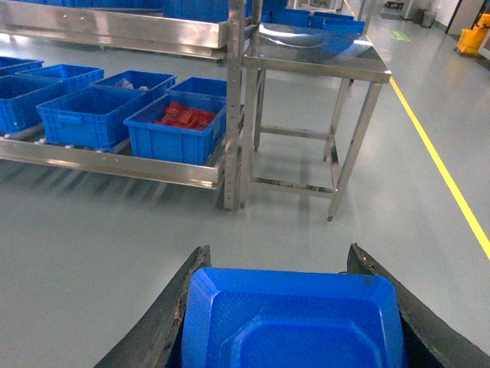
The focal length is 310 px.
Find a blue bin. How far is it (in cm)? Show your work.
Location: (294, 326)
Edge pixels: (184, 317), (400, 317)
Span in pixels = 400 − 184 = 216 px
Actual span ≈ 4.5 cm
Depth = focal length × actual span ÷ span in pixels = 310 × 4.5 ÷ 216 = 6.5 cm
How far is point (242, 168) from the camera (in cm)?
147.7
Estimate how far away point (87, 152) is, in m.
1.316
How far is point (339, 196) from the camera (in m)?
1.502
